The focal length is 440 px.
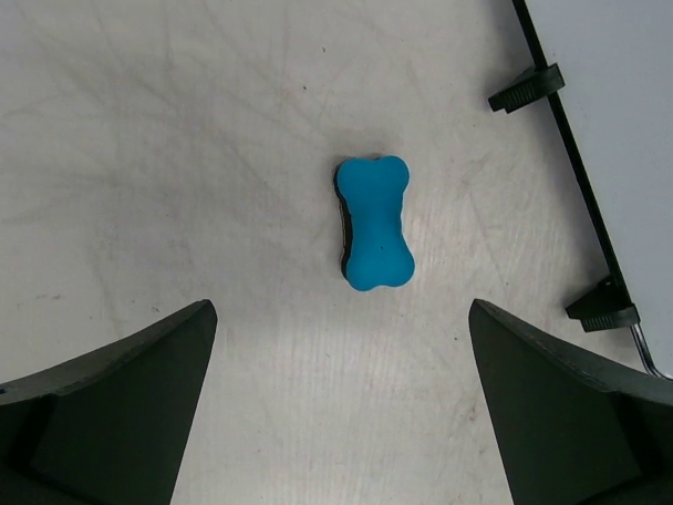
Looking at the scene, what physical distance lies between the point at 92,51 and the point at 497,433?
0.249 m

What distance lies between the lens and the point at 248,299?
252 mm

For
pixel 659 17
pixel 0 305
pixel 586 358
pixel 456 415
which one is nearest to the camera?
pixel 586 358

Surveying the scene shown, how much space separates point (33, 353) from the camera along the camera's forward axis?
239mm

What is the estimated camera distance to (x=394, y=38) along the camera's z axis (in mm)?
242

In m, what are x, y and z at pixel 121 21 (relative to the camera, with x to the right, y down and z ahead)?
(-0.108, -0.116, 0.221)

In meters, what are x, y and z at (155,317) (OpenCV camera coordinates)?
(-0.102, 0.036, 0.245)

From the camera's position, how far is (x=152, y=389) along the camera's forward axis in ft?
0.338

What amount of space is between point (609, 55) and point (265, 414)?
0.275m

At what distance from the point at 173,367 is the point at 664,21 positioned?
262 millimetres

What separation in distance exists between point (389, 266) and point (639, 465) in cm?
18.0

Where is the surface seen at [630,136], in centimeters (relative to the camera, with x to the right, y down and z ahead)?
(15.8, -6.2, 22.9)

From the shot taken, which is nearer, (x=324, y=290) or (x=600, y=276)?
(x=324, y=290)

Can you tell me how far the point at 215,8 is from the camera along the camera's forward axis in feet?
0.742

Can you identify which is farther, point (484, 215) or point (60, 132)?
point (484, 215)

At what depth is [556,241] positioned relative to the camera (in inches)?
10.90

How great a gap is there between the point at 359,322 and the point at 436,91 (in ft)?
0.470

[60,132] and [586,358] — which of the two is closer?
[586,358]

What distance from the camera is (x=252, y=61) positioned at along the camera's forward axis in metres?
0.233

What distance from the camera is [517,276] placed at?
10.87 inches

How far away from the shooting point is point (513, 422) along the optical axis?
111 mm

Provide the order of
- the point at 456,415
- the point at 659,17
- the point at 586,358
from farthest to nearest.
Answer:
the point at 456,415 → the point at 659,17 → the point at 586,358

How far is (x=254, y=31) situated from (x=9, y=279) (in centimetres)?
18.4
